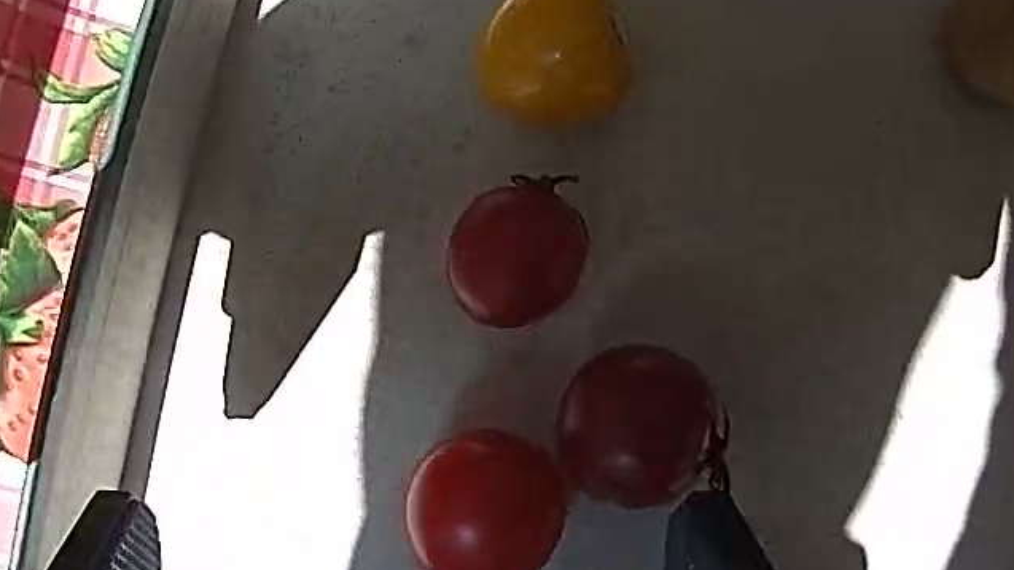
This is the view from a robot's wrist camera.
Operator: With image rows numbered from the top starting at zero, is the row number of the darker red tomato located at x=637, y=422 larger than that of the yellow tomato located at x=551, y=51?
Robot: yes
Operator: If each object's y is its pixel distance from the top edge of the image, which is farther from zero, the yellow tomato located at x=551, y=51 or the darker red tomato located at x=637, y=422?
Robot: the darker red tomato
